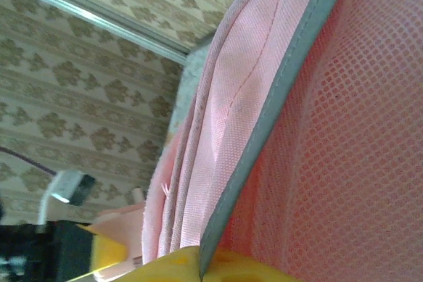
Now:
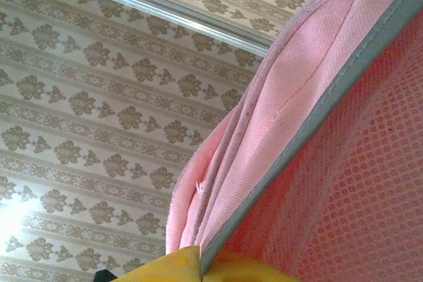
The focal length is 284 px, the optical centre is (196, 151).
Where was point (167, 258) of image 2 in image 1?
on the gripper
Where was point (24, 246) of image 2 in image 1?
out of view
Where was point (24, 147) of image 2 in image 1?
out of view
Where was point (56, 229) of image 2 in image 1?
out of view
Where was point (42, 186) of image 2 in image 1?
out of view
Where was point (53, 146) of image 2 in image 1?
out of view
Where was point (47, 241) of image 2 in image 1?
out of view
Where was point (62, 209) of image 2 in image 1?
out of view
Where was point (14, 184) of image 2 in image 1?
out of view
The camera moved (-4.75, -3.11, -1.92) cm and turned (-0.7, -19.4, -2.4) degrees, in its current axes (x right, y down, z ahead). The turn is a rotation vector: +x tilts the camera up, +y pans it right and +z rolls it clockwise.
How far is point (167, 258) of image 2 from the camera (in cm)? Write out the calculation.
Same point in image 1: it moves with the camera, so can't triangulate
Depth ≈ 8.0 cm
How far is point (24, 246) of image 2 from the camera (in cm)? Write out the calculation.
Same point in image 1: out of view, so can't triangulate
Depth ≈ 77.5 cm
